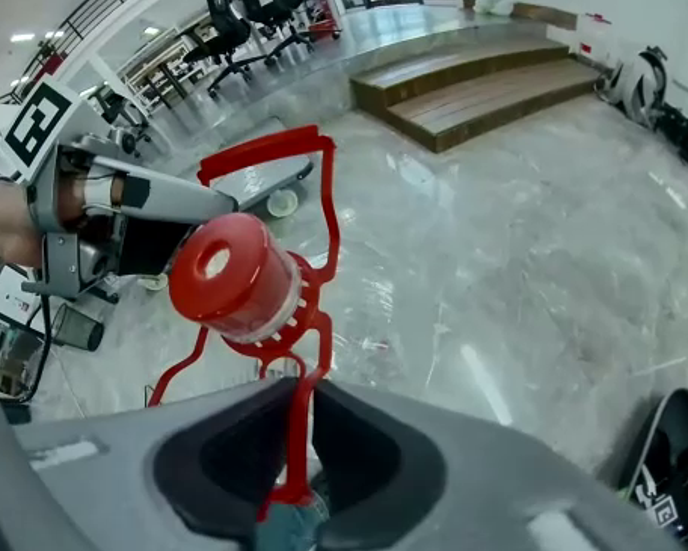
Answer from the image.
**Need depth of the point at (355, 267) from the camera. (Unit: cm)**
69.8

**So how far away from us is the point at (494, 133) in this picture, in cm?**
82.0

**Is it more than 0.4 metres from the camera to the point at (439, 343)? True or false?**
true

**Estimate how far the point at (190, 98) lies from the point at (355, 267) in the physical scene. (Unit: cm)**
335.8

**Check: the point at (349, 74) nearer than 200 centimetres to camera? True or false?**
true

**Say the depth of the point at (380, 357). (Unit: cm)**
56.3

